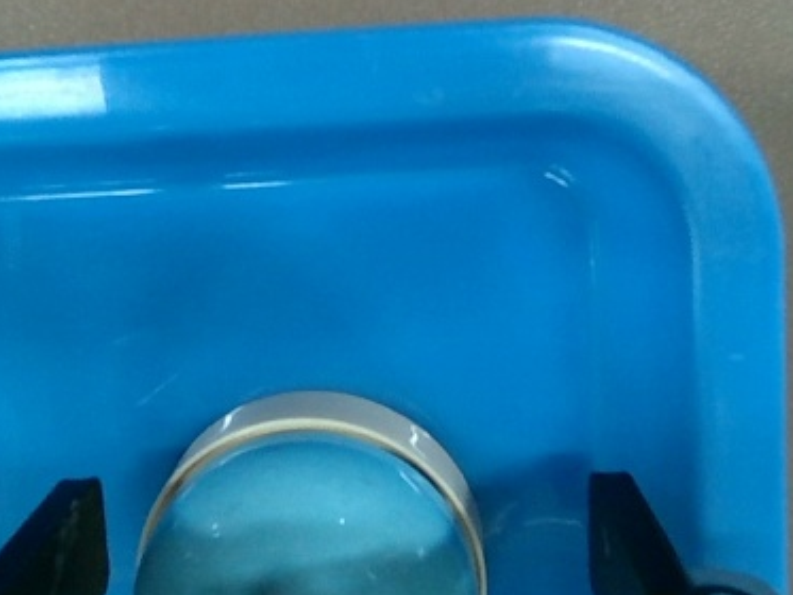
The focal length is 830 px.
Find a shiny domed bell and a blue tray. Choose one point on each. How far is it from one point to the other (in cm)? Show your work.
Shiny domed bell: at (319, 517), depth ≈ 12.9 cm
Blue tray: at (353, 62), depth ≈ 12.1 cm
Difference in the image plane ≈ 7.1 cm
Depth difference = 12.9 - 12.1 = 0.8 cm
Straight-line distance = sqrt(difference in the image plane^2 + depth difference^2) = sqrt(7.1^2 + 0.8^2) = 7.1 cm
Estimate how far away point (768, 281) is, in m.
0.12
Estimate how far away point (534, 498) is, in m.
0.15
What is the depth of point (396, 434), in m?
0.15
